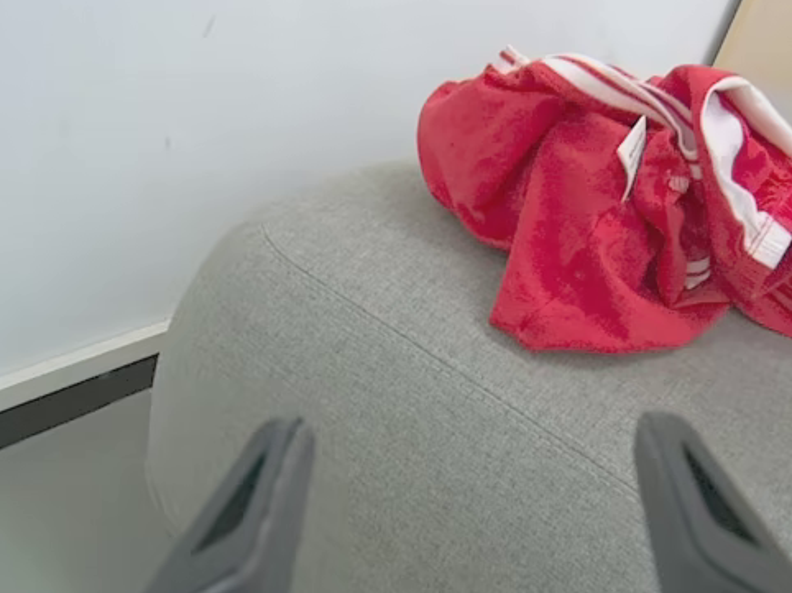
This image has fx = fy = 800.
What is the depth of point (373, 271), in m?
0.434
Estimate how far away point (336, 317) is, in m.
0.422
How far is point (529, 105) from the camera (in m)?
0.404
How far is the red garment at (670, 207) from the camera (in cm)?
38.7
